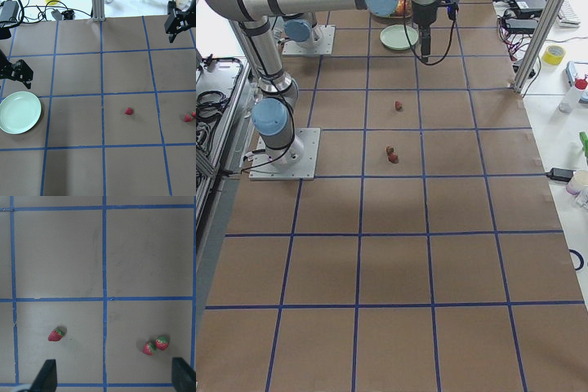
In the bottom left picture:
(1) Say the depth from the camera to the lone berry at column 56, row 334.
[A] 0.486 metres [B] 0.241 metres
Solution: A
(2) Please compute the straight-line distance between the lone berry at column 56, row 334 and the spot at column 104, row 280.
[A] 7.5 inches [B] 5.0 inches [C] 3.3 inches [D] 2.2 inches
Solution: A
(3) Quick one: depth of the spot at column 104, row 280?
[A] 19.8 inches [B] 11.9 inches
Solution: A
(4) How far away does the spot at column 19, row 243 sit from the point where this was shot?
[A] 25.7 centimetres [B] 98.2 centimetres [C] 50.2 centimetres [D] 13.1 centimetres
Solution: C
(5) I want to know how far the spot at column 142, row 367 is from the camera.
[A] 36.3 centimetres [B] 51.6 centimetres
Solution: B
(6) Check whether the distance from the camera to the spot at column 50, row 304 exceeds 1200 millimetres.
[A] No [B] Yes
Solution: A
